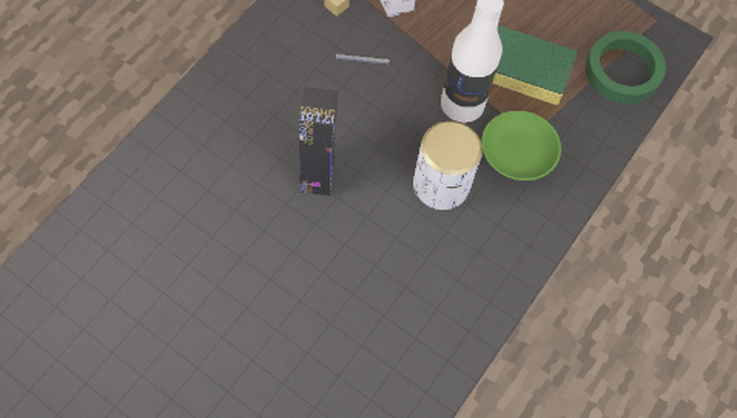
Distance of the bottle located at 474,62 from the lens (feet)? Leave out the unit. 4.0
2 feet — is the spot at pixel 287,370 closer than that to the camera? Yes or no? no
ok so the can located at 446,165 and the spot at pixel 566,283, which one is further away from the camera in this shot spot at pixel 566,283
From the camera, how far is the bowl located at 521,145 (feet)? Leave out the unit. 4.4
